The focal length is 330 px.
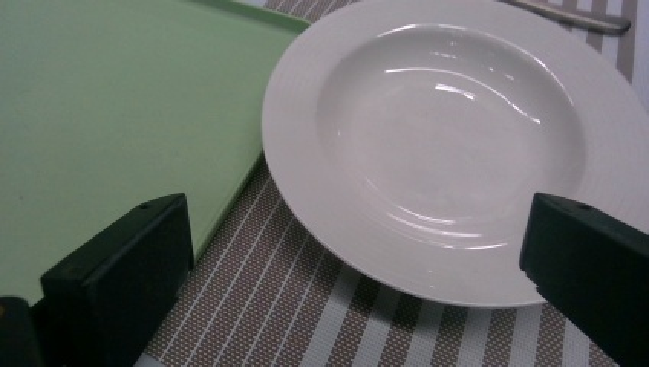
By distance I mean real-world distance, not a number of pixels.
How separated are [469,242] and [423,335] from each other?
0.05 metres

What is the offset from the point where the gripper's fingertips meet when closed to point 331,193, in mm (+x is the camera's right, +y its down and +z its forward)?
(-5, -1, 60)

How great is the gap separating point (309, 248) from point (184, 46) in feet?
0.64

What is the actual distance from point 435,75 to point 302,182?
0.438 ft

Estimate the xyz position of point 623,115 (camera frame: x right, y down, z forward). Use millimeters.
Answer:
(171, -39, 189)

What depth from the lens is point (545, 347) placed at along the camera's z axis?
16.2cm

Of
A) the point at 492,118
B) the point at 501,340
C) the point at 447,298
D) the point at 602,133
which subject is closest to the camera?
the point at 447,298

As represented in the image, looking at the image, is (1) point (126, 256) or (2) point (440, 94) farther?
(2) point (440, 94)

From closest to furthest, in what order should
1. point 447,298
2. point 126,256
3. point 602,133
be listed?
1. point 126,256
2. point 447,298
3. point 602,133

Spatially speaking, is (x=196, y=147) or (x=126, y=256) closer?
(x=126, y=256)

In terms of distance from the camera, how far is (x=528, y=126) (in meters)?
0.21

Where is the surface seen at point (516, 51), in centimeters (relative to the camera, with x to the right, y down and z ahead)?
(12.8, -8.8, 22.0)

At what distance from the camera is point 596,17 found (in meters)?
0.27

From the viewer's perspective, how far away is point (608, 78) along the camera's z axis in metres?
0.20

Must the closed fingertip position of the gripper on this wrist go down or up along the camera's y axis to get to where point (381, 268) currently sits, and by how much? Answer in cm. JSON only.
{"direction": "down", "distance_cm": 3.2}

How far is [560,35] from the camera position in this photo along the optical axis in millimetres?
217

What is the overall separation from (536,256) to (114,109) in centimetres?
26.3

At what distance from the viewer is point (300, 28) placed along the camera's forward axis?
261 millimetres

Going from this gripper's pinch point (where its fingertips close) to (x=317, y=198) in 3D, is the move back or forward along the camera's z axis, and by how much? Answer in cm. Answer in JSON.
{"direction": "forward", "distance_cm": 5.7}

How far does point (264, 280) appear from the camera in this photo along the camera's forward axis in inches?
7.05

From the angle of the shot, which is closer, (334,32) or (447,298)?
(447,298)

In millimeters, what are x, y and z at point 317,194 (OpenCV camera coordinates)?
(-3, 6, 170)

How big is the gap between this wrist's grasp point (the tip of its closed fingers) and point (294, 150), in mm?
77

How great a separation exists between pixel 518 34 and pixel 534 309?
0.17 meters

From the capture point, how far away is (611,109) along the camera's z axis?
192 mm

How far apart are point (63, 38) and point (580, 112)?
1.246ft

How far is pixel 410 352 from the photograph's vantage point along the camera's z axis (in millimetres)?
161
